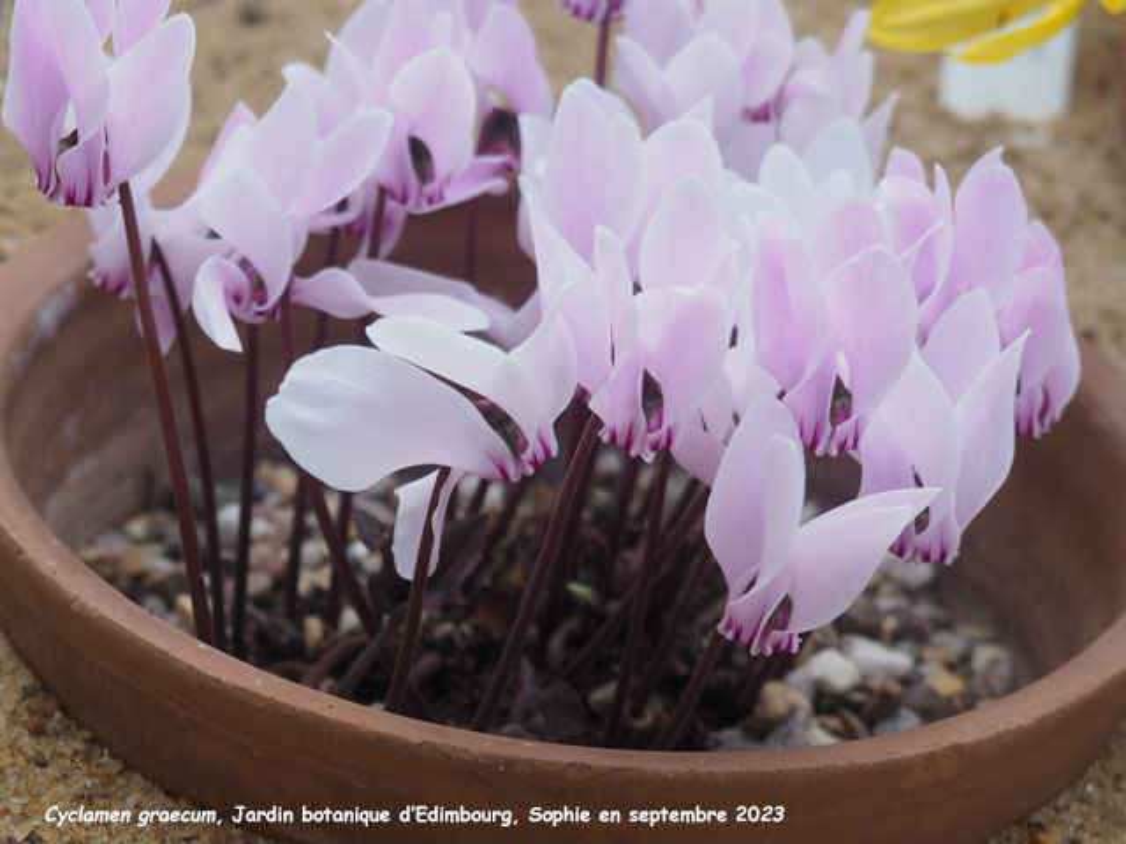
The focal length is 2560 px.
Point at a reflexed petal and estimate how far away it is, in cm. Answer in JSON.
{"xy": [377, 421], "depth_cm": 28.7}
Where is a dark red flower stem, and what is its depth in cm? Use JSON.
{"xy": [168, 421], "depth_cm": 32.5}
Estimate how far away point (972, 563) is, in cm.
42.3
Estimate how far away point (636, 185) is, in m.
0.305
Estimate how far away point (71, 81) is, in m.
0.292
